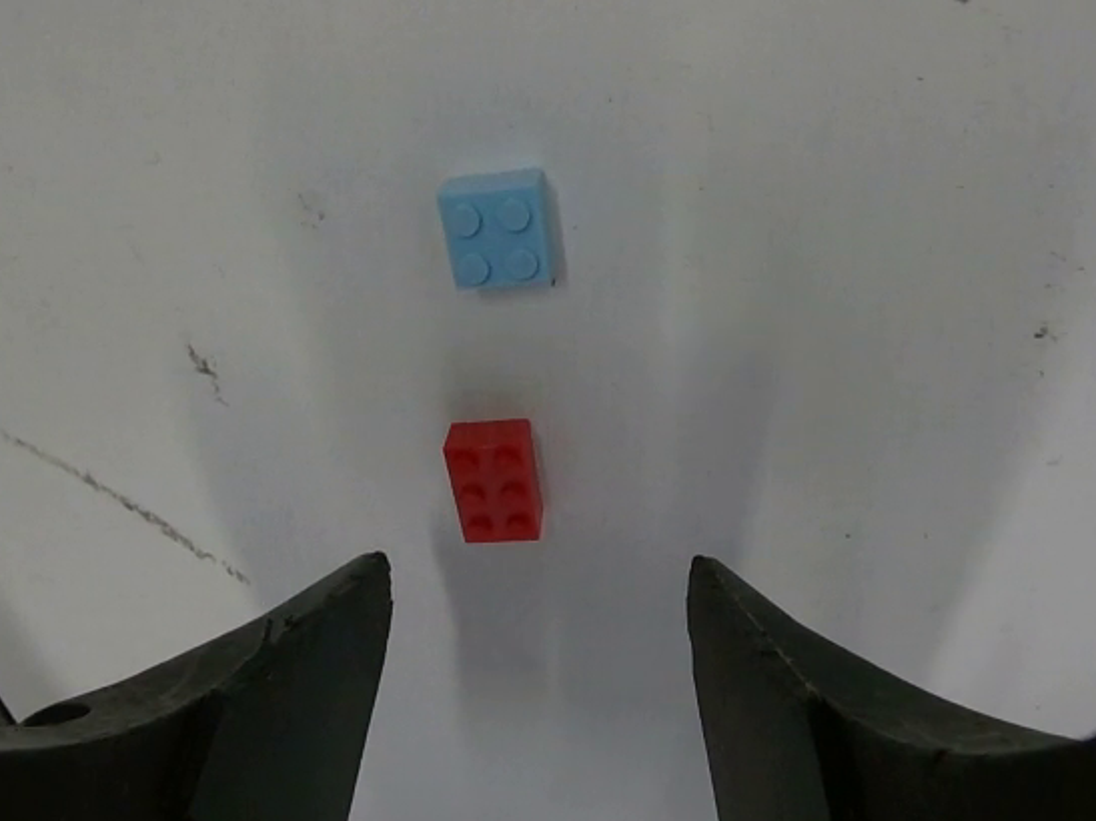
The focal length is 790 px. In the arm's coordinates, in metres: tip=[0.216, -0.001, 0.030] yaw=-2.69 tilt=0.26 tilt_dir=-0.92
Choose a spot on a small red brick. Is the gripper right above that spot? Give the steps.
Small red brick: pixel (491, 463)
Spot straight below the gripper: (541, 521)
Error right in the picture ≈ -0.010 m
Error up in the picture ≈ 0.015 m
Picture right, in the arm's axes = (cos(yaw), sin(yaw)) = (cos(-2.69), sin(-2.69)) = (-0.900, -0.436)
Picture up, in the arm's axes = (-sin(yaw), cos(yaw)) = (0.436, -0.900)
Move = error right · picture right + error up · picture up = -0.010 · (-0.900, -0.436) + 0.015 · (0.436, -0.900) = (0.016, -0.009) m
Goal = tip + move = (0.216, -0.001) + (0.016, -0.009) = (0.232, -0.010) m
Length of the move = √(0.016² + (-0.009)²) = 0.018 m
Lined up (within 0.02 m)? 0.018 < 0.02, so yes
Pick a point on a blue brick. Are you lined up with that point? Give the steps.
Blue brick: pixel (491, 213)
Spot straight below the gripper: (541, 521)
Error right in the picture ≈ -0.006 m
Error up in the picture ≈ 0.063 m
Picture right, in the arm's axes = (cos(yaw), sin(yaw)) = (cos(-2.69), sin(-2.69)) = (-0.900, -0.436)
Picture up, in the arm's axes = (-sin(yaw), cos(yaw)) = (0.436, -0.900)
Move = error right · picture right + error up · picture up = -0.006 · (-0.900, -0.436) + 0.063 · (0.436, -0.900) = (0.033, -0.054) m
Goal = tip + move = (0.216, -0.001) + (0.033, -0.054) = (0.249, -0.055) m
Length of the move = √(0.033² + (-0.054)²) = 0.063 m
Lined up (within 0.02 m)? 0.063 ≥ 0.02, so no
